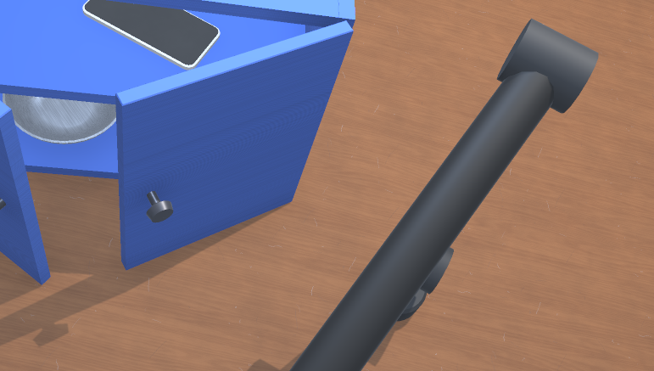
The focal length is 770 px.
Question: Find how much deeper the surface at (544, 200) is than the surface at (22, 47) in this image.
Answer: 27.4 centimetres

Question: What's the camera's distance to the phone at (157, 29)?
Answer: 88.2 centimetres

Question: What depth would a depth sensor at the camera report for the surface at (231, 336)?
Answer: 91.7 centimetres

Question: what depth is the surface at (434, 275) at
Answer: 86.7 centimetres

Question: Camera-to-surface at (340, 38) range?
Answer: 73.3 centimetres

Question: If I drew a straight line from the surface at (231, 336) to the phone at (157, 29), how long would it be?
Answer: 36.9 centimetres

